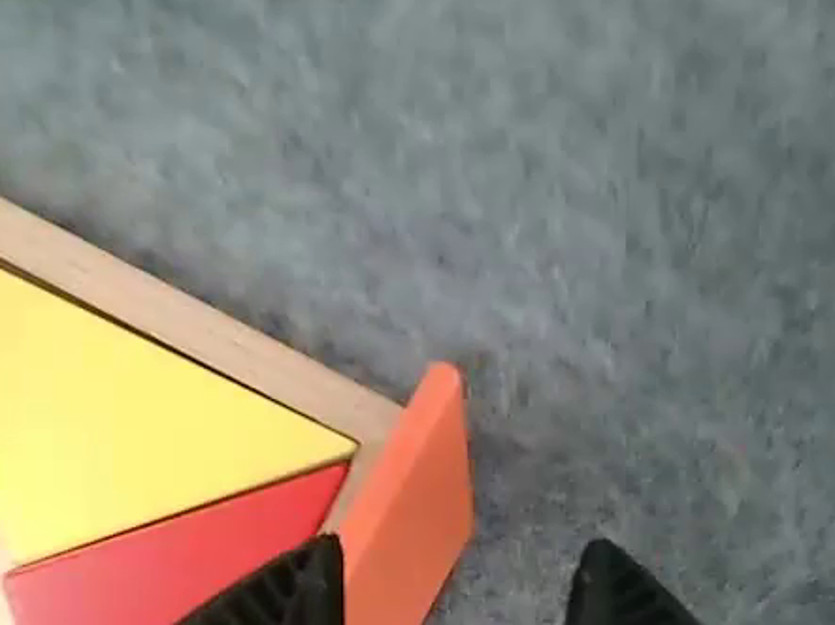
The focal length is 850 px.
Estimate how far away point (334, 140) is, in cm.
17.6
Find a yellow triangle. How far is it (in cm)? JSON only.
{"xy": [102, 433], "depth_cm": 16.7}
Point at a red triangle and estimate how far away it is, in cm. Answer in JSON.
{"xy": [93, 603], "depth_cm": 16.3}
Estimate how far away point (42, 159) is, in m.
0.172
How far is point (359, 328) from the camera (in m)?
0.177
